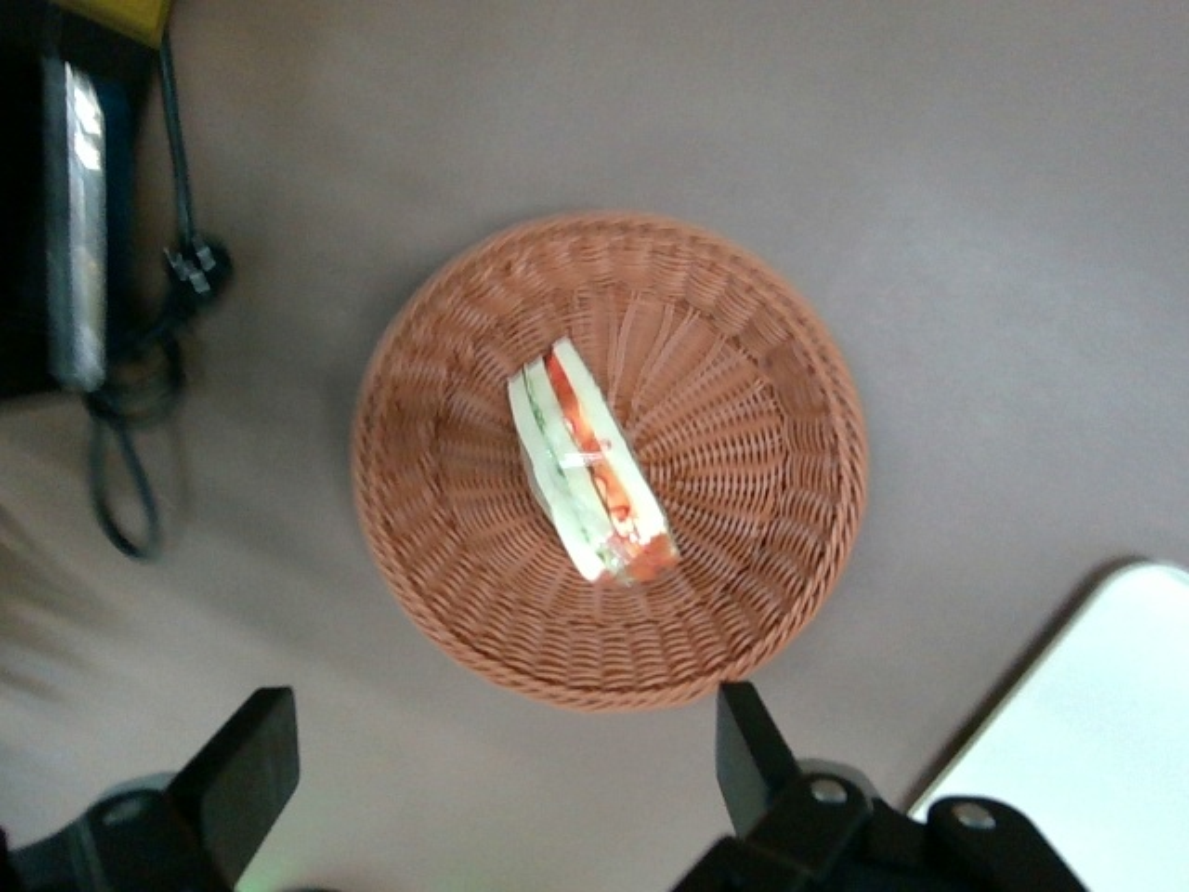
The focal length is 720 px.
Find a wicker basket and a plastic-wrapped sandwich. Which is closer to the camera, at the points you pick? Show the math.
Wicker basket: at (725, 380), depth ≈ 43.6 cm
Plastic-wrapped sandwich: at (591, 491), depth ≈ 36.7 cm
Comparison: 36.7 < 43.6
Answer: plastic-wrapped sandwich
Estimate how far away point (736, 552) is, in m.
0.46
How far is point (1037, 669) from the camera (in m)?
0.47
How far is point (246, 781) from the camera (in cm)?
12.1
